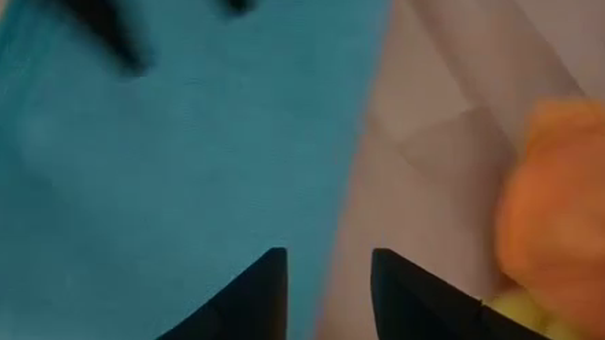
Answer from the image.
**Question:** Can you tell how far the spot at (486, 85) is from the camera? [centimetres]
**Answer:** Estimated at 20.5 cm.

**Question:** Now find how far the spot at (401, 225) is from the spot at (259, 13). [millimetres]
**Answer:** Roughly 116 mm in a straight line.

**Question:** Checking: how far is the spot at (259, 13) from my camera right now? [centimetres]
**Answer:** 20.8 cm, roughly.

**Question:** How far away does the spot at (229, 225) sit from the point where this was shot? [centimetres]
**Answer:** It's 17.4 cm away.

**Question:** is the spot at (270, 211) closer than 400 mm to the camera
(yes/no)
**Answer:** Yes.

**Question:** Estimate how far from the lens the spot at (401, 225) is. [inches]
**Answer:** Roughly 7.1 in from the viewpoint.

